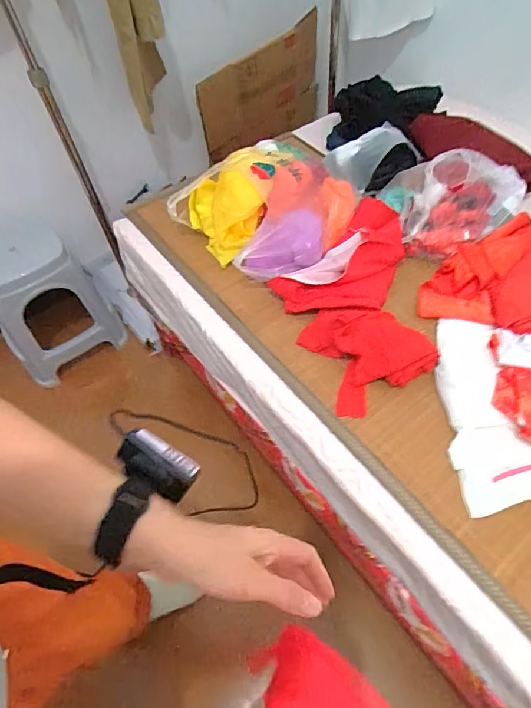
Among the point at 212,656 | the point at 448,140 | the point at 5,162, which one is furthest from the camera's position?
the point at 5,162

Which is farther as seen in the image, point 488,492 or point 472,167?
point 472,167

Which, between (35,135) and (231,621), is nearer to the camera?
(231,621)

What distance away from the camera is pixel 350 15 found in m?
1.749

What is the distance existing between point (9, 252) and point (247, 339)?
0.837 meters

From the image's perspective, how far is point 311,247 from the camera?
92.3 cm

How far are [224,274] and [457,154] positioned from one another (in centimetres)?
57.8

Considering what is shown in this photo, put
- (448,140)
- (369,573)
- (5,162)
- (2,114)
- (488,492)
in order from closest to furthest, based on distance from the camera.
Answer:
1. (488,492)
2. (369,573)
3. (448,140)
4. (2,114)
5. (5,162)

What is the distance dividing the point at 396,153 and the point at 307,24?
72.8 centimetres

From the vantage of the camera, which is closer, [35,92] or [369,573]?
[369,573]

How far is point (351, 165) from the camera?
1.114m

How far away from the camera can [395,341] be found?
832 millimetres

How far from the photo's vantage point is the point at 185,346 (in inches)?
46.23

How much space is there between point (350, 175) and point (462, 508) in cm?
80.2

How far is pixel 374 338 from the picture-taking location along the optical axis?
0.845 metres

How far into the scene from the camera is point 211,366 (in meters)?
1.070

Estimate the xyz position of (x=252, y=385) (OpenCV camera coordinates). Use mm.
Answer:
(-25, 59, 885)

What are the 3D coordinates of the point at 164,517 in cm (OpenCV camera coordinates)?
(-7.5, 12.2, 34.8)

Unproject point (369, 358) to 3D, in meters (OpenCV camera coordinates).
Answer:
(0.193, 0.006, 0.836)

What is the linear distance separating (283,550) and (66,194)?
1.510 meters

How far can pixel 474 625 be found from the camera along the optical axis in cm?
66.1

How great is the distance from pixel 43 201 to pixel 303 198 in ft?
3.386

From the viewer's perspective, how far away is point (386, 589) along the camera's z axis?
0.881m
